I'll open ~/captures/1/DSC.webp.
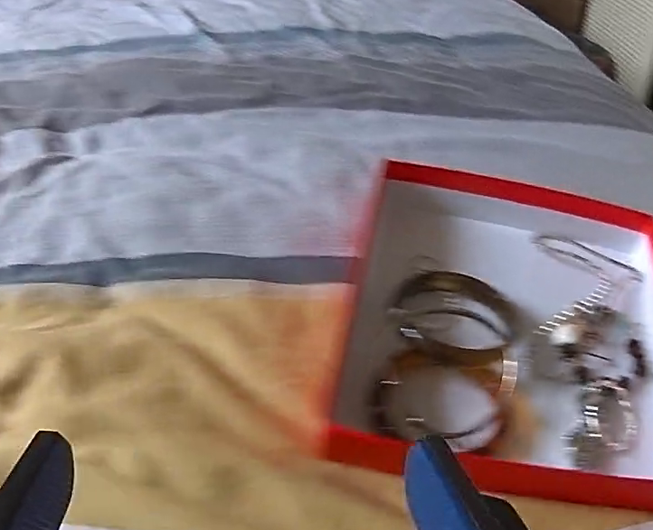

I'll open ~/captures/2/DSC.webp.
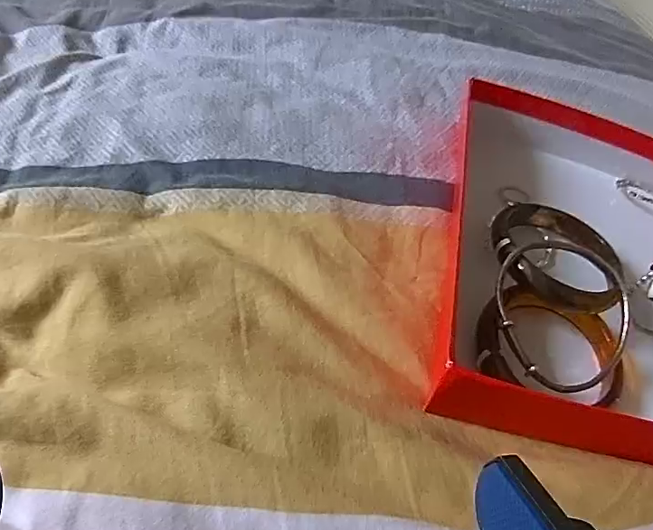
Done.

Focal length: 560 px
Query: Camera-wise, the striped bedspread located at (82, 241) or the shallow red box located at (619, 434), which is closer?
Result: shallow red box
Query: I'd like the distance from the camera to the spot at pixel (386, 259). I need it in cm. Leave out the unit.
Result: 26.7
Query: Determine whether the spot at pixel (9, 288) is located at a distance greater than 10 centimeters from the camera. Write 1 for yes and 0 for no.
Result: 1
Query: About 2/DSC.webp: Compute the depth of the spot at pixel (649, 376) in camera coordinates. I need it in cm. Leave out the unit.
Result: 24.4
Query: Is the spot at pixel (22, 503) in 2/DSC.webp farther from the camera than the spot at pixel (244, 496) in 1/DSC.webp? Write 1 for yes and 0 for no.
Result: 0
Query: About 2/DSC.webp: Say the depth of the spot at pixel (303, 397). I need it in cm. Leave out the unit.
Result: 20.6
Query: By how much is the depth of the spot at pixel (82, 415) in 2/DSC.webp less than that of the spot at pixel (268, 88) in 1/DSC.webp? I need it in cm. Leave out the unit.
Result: 33.5
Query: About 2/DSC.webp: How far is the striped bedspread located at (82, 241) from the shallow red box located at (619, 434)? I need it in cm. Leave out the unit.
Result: 25.2
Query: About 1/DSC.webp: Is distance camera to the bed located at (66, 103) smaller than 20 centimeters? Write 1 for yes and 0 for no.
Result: 0
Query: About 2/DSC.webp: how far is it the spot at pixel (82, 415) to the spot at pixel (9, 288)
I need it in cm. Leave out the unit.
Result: 7.7
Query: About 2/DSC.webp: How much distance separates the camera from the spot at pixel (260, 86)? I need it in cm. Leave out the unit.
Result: 34.9
